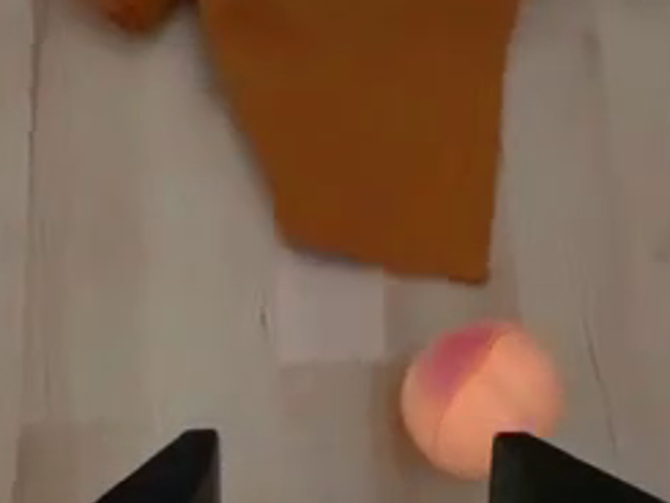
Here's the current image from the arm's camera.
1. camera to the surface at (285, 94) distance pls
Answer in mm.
about 339 millimetres
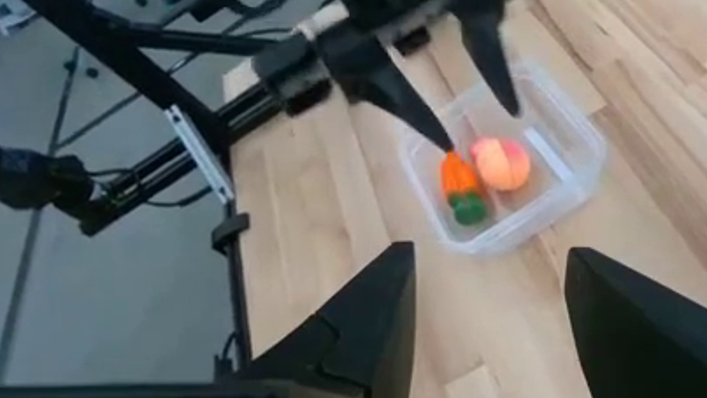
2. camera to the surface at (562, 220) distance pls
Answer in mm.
about 525 millimetres
